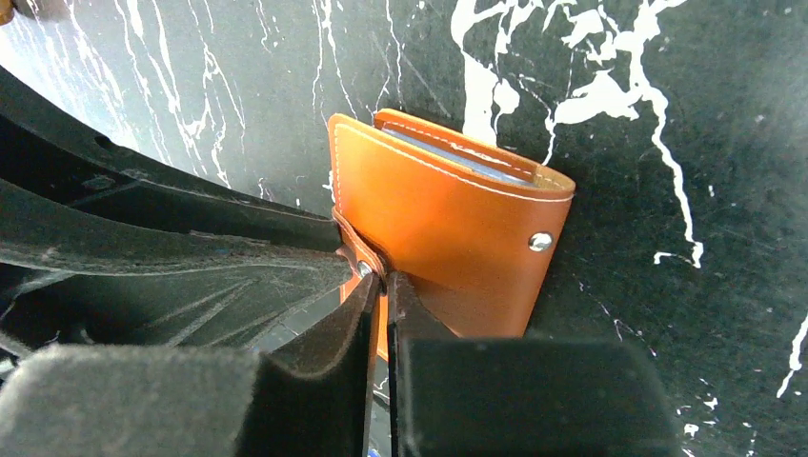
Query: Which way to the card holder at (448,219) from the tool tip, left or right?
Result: The answer is right.
